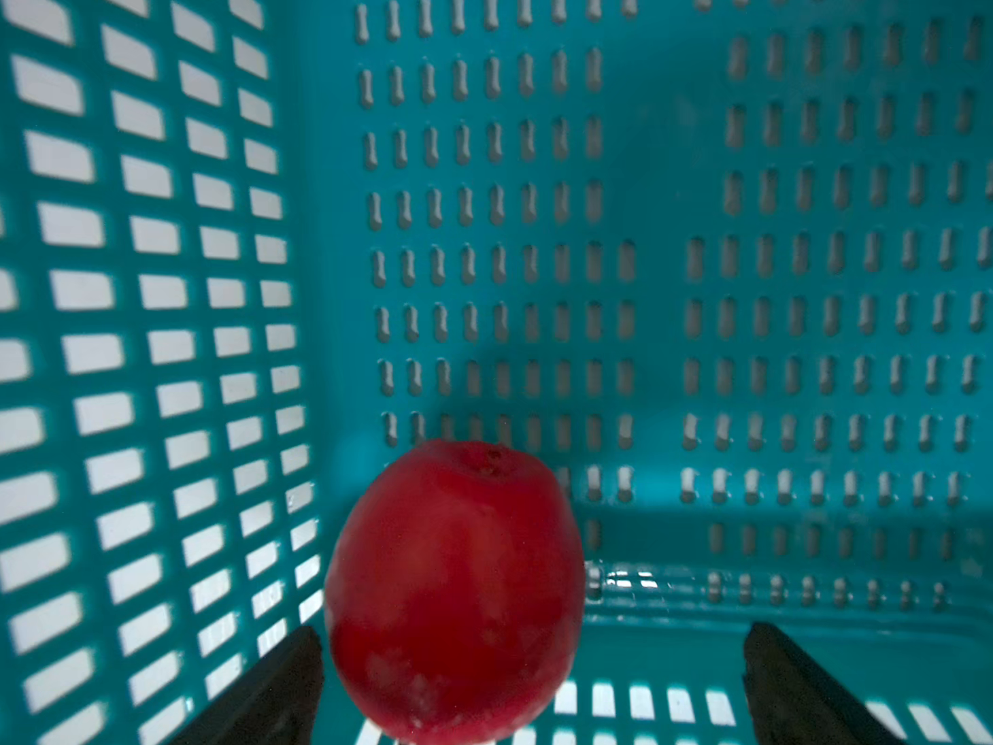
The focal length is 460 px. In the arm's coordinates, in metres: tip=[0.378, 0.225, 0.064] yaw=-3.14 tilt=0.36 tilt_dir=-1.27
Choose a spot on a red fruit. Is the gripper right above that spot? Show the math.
Red fruit: pixel (458, 595)
Spot straight below the gripper: (528, 653)
Gap right in the picture ~ -0.013 m
Gap up in the picture ~ 0.015 m
Picture right, in the arm's axes = (cos(yaw), sin(yaw)) = (cos(-3.14), sin(-3.14)) = (-1.000, -0.002)
Picture up, in the arm's axes = (-sin(yaw), cos(yaw)) = (0.002, -1.000)
Move = gap right * picture right + gap up * picture up = -0.013 * (-1.000, -0.002) + 0.015 * (0.002, -1.000) = (0.013, -0.015) m
Target = tip + move = (0.378, 0.225) + (0.013, -0.015) = (0.391, 0.210) m
Distance to move = sqrt(0.013**2 + (-0.015)**2) = 0.01985 m
Lined up (within 0.02 m)? 0.01985 < 0.02, so yes
